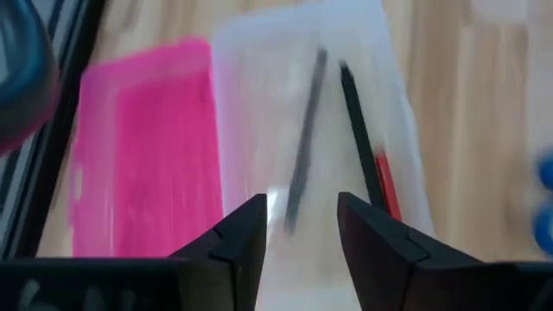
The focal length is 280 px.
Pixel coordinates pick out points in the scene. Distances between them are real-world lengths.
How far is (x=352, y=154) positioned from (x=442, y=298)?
17.3cm

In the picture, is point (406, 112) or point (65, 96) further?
point (65, 96)

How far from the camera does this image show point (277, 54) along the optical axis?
0.245 meters

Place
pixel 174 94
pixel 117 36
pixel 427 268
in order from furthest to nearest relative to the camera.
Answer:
1. pixel 117 36
2. pixel 174 94
3. pixel 427 268

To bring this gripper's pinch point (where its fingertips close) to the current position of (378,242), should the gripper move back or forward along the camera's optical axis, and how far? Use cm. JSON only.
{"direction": "back", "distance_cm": 3.8}

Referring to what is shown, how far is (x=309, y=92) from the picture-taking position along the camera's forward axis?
23.2 centimetres

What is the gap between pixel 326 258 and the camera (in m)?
0.206

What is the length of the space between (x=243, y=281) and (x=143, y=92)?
0.260 metres

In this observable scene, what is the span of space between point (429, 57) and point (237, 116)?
0.529ft

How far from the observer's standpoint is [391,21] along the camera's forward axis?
23.1 centimetres

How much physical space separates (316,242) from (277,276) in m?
0.039

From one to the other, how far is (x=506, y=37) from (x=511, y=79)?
0.112 feet

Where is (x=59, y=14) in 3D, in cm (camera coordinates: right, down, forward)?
(-24.6, -16.2, 31.1)

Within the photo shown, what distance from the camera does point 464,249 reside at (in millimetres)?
189

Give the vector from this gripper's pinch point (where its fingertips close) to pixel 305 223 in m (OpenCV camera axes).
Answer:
(0.011, 0.031, 0.105)

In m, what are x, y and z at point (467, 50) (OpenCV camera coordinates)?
(0.145, -0.083, 0.212)

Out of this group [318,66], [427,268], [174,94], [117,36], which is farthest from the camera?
[117,36]

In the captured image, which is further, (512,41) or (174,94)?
(174,94)

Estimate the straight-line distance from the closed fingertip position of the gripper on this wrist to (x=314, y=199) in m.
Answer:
0.109

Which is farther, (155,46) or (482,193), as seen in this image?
(155,46)

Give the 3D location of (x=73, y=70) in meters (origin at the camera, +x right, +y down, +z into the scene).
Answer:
(-0.217, -0.093, 0.293)

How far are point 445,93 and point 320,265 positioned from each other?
0.160 meters

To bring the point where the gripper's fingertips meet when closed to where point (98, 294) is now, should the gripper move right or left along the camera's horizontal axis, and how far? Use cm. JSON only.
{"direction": "left", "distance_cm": 3.3}

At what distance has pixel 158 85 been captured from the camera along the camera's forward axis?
0.272 meters

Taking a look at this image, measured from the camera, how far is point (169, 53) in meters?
0.248

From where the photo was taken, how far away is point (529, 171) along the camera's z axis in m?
0.188

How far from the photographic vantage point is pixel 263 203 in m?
0.096
